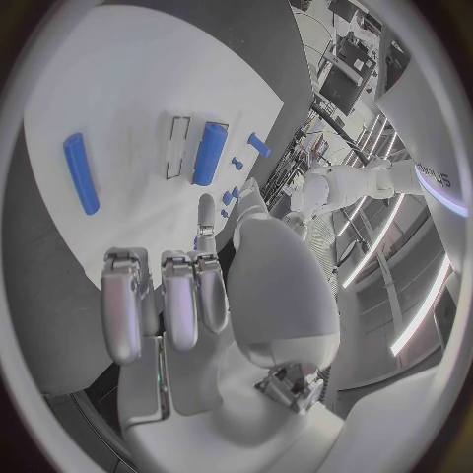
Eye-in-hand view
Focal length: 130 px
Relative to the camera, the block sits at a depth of 133mm.
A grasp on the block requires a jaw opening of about 24mm.
